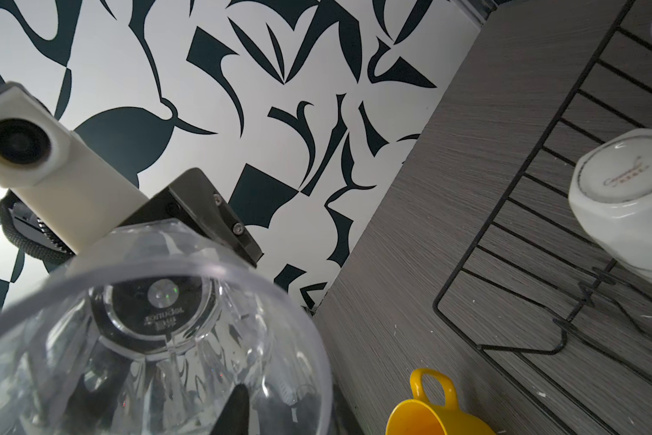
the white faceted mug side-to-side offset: Right 207 millimeters.
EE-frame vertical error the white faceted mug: Up 22 millimeters.
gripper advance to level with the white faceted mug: 105 millimeters.
